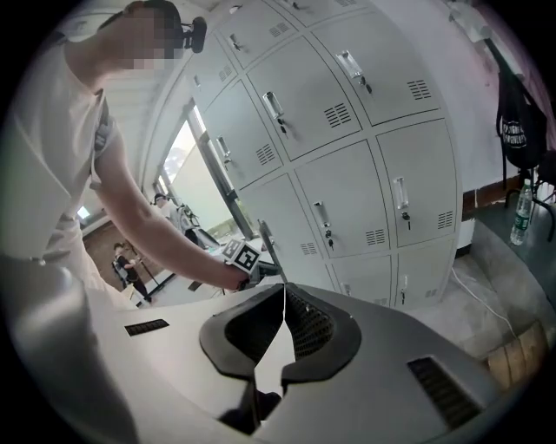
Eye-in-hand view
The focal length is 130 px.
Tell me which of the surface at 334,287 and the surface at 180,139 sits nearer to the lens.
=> the surface at 334,287
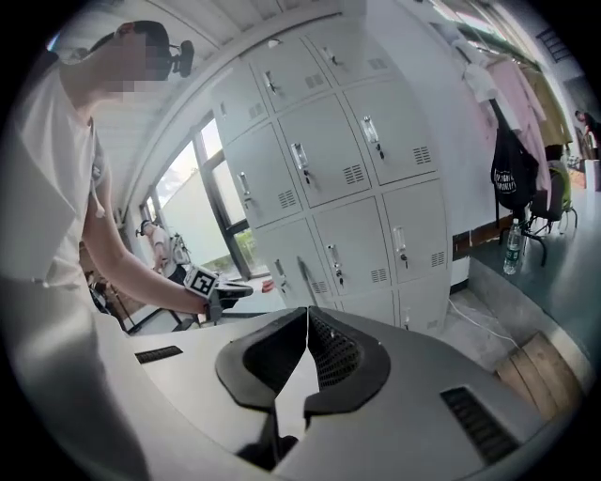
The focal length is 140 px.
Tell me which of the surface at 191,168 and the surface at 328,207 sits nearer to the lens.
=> the surface at 328,207
